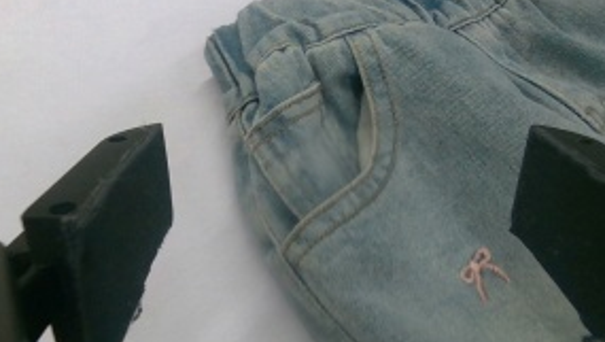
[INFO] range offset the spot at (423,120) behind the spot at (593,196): 10.6 centimetres
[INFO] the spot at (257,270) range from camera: 18.2 centimetres
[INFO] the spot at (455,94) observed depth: 18.4 centimetres
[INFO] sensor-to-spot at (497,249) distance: 18.0 centimetres
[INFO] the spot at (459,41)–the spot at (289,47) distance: 7.3 centimetres
